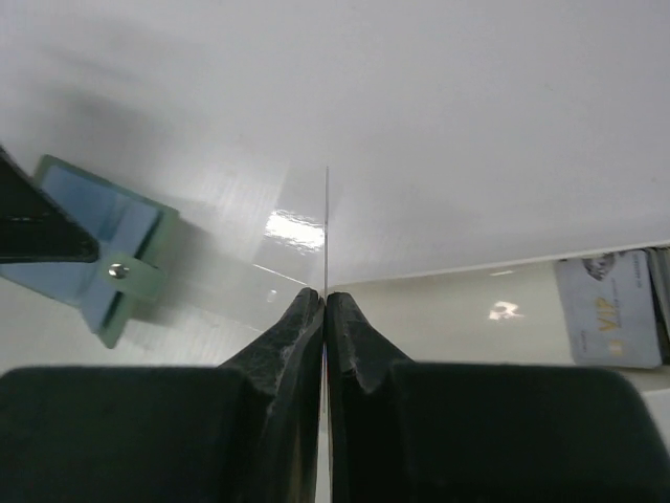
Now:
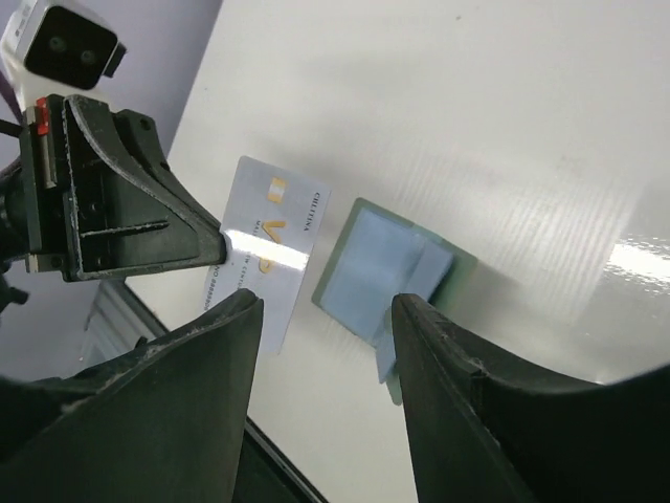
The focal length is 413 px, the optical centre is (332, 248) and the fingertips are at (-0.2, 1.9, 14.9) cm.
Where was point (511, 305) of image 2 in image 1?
[205, 251]
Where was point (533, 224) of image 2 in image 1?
[220, 186]
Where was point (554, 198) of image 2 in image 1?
[235, 166]
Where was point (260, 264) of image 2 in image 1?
out of view
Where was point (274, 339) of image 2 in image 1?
out of view
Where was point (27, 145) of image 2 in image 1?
out of view
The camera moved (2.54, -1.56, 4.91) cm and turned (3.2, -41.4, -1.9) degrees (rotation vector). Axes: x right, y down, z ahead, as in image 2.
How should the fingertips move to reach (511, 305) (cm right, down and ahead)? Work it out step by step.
In image 1: (205, 251)
Lens distortion: small
Without the rotation = (205, 251) rotated by (-3.2, 41.4, 1.9) degrees = (518, 277)
Shift in y = 277 - 305 = -28 px
Pixels from centre = 277 - 248 = 29 px
Depth = (focal length * move down - pixels from centre * move ahead) / shift = (413 * (-1.56) - 29 * 4.91) / (-28) = (-644.28 - 142.39) / (-28) = -786.67 / (-28) = 28.1 cm
Right of the camera = (x - centre x) * depth / focal length = (511 - 332) * 28.1 / 413 = 12.2 cm
Down from the camera = (y - centre y) * depth / focal length = (305 - 248) * 28.1 / 413 = 3.9 cm
Offset = (right, down, depth) - fingertips = (12.2, 3.9, 28.1) - (-0.2, 1.9, 14.9) = (12.4, 2.0, 13.2) cm
Between the fingers? no
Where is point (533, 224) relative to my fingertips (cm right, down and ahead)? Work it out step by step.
In image 1: (220, 186)
Lens distortion: small
Without the rotation = (220, 186) rotated by (-3.2, 41.4, 1.9) degrees = (537, 208)
Shift in y = 208 - 224 = -16 px
Pixels from centre = 208 - 248 = -40 px
Depth = (focal length * move down - pixels from centre * move ahead) / shift = (413 * (-1.56) - (-40) * 4.91) / (-16) = (-644.28 - (-196.4)) / (-16) = -447.88 / (-16) = 28.0 cm
Right of the camera ~ 13.8 cm
Down from the camera ~ -1.6 cm
Offset = (right, down, depth) - fingertips = (13.8, -1.6, 28.0) - (-0.2, 1.9, 14.9) = (14.0, -3.5, 13.1) cm
Between the fingers? no
